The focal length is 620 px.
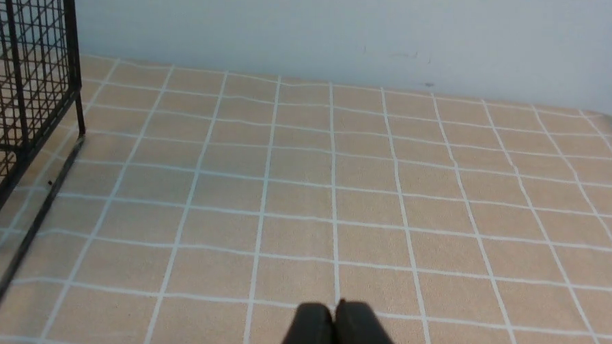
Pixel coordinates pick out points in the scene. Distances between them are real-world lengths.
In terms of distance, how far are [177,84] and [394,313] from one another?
30.5cm

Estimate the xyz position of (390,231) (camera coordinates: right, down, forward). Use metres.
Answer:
(0.057, 0.040, 0.415)

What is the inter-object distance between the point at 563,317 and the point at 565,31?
312 mm

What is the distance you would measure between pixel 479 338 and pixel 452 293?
0.035m

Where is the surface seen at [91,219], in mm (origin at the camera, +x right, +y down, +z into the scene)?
(-134, 30, 391)

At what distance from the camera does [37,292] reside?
33.7 centimetres

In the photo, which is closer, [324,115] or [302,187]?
[302,187]

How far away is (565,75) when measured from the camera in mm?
595

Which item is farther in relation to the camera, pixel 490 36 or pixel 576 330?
pixel 490 36

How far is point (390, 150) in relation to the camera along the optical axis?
19.74 inches

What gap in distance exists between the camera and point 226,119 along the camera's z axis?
1.683 ft

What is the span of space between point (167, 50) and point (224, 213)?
24.7 centimetres

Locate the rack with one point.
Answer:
(1, 67)

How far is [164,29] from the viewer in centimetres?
58.2

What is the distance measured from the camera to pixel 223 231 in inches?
15.56

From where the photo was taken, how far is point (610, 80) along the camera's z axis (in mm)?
595

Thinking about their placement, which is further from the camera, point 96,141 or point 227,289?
point 96,141

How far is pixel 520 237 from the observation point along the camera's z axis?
42.1cm
